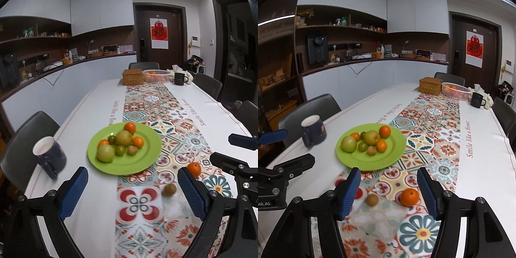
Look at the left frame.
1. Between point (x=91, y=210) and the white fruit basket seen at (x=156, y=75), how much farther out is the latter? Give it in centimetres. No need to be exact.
Roughly 66 centimetres farther from the camera.
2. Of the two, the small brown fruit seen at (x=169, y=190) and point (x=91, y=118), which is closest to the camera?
Should be the small brown fruit seen at (x=169, y=190).
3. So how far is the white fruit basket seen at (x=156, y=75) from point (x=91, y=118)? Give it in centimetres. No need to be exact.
It's about 64 centimetres.
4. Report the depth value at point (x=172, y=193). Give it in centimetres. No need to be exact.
Close to 22 centimetres.
